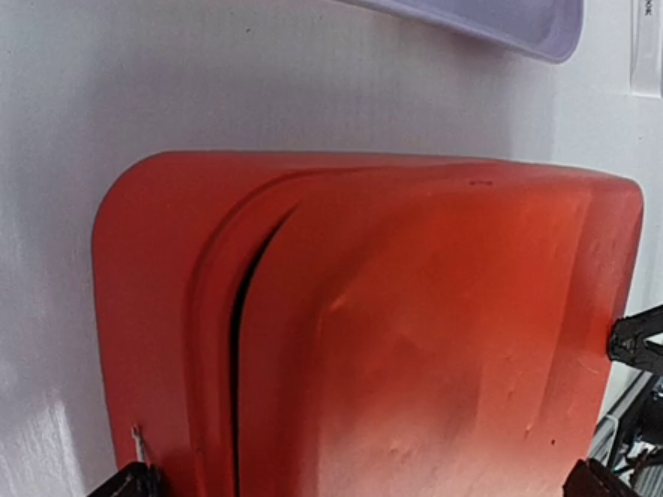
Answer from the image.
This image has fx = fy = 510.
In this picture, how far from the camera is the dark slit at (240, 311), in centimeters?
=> 7.1cm.
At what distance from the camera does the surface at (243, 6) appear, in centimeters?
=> 11.9cm.
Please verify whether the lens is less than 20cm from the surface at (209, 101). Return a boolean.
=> True
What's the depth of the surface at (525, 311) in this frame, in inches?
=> 4.5in.
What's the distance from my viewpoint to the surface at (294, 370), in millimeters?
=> 66mm.
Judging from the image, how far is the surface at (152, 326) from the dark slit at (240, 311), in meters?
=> 0.024m.
